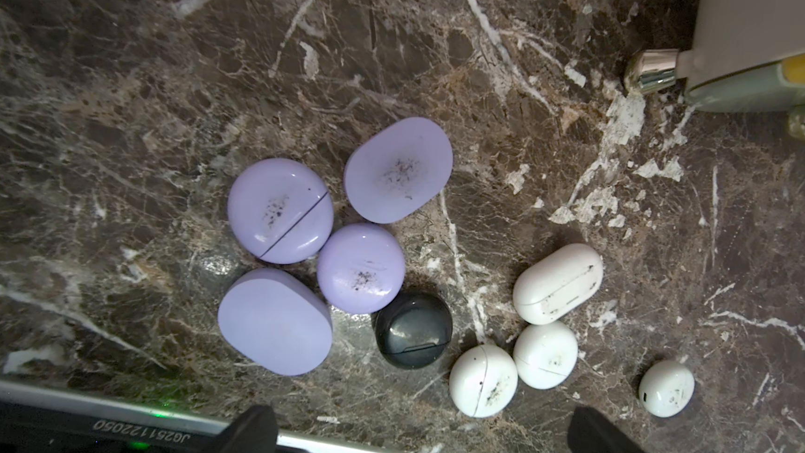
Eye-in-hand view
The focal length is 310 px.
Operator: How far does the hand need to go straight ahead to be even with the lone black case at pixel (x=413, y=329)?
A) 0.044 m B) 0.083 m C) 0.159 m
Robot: B
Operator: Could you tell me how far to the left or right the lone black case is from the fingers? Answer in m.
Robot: Left by 0.005 m.
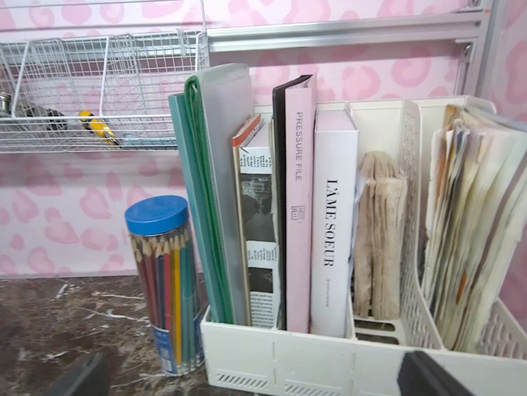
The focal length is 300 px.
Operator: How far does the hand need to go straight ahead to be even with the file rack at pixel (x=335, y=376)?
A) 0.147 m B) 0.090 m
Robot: A
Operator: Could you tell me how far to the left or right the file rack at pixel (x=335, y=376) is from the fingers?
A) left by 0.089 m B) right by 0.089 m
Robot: B
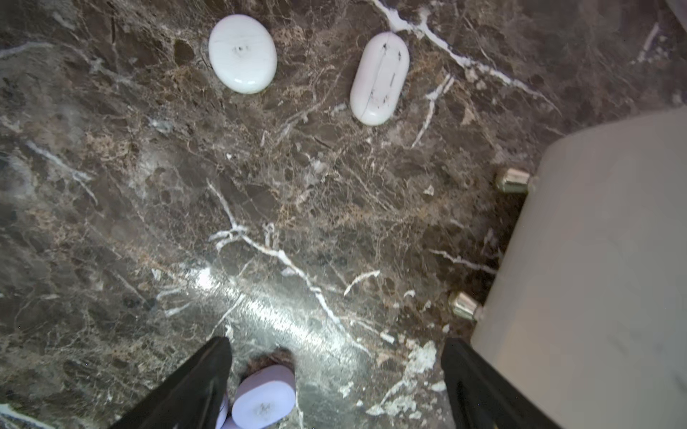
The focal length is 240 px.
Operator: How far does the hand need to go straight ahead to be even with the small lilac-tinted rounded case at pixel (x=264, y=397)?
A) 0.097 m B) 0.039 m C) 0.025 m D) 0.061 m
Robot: D
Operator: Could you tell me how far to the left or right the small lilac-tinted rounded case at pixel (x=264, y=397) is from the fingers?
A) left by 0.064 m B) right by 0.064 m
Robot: A
